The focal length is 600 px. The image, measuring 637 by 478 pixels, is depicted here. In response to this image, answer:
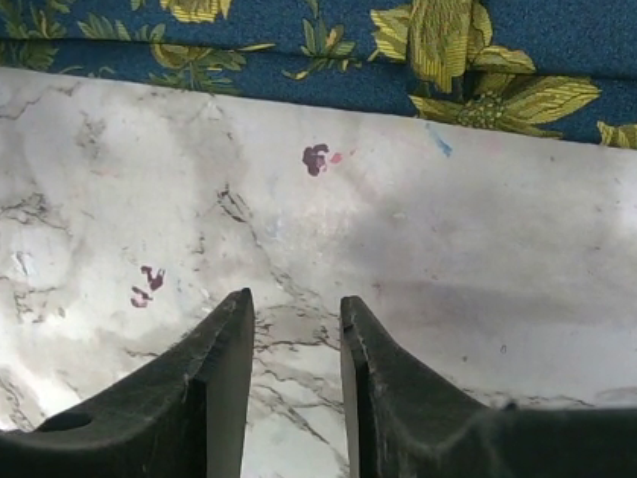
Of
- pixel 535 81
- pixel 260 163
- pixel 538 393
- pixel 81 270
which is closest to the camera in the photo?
pixel 535 81

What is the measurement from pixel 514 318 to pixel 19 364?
0.213 m

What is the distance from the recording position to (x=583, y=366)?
151 mm

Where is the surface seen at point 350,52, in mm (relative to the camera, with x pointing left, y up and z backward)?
(-8, 45, -145)

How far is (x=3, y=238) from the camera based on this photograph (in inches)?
9.55

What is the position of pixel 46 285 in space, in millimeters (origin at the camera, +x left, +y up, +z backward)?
(109, -18, -238)

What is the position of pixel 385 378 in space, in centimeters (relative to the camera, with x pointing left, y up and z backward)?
(-1.0, -2.1, -9.1)

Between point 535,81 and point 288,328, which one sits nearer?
point 535,81

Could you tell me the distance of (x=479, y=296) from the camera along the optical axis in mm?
159

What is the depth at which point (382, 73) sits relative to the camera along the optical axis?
0.482 feet

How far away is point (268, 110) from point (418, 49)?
5.5cm

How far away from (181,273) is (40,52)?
0.288 feet

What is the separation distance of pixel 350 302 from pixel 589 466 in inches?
4.25

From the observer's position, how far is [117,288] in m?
0.220

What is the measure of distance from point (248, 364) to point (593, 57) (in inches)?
3.90

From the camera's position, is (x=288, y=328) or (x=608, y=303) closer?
(x=608, y=303)

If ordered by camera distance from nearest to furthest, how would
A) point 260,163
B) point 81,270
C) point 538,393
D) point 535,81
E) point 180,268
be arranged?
point 535,81, point 538,393, point 260,163, point 180,268, point 81,270

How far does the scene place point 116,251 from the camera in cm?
21.5

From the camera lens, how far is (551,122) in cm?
13.5

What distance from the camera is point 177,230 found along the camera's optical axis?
0.656 feet

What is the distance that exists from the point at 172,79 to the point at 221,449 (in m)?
0.116

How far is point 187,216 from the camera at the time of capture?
19.7 cm

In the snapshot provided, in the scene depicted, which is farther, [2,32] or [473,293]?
[2,32]
